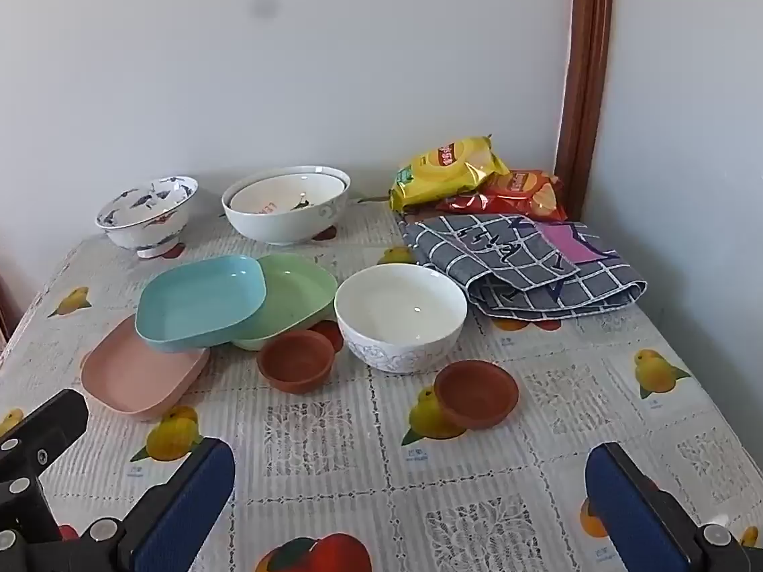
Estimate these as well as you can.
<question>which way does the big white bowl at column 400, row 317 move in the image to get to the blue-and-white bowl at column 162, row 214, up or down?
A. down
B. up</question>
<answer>B</answer>
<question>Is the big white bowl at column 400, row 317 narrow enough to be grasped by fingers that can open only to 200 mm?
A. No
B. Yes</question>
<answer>B</answer>
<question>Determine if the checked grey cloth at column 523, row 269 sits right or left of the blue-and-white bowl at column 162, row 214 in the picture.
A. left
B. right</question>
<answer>B</answer>
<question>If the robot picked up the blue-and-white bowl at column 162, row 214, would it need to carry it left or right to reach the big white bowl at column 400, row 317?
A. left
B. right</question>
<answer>B</answer>
